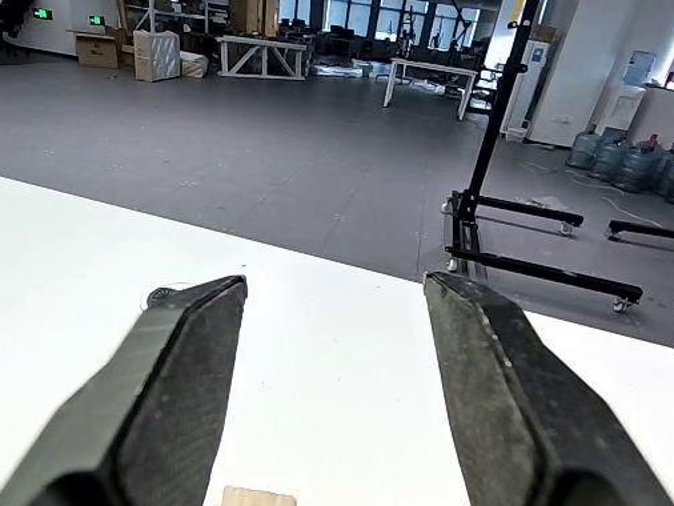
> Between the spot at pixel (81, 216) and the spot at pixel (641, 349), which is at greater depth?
Looking at the spot at pixel (81, 216) and the spot at pixel (641, 349), the one further back is the spot at pixel (81, 216).
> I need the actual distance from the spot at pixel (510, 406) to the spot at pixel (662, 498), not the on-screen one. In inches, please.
In the real scene, the spot at pixel (510, 406) and the spot at pixel (662, 498) are separated by 0.7 inches, point to point.
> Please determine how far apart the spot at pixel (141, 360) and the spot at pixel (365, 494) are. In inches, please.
distance from the spot at pixel (141, 360) to the spot at pixel (365, 494) is roughly 7.7 inches
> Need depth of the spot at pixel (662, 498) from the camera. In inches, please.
The scene depth at the spot at pixel (662, 498) is 1.9 inches.
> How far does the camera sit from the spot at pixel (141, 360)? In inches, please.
The spot at pixel (141, 360) has a depth from the camera of 2.4 inches.
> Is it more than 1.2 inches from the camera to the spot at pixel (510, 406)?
Yes
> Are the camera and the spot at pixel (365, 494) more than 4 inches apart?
Yes
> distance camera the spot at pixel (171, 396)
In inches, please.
From the viewpoint of this photo, the spot at pixel (171, 396) is 2.4 inches away.
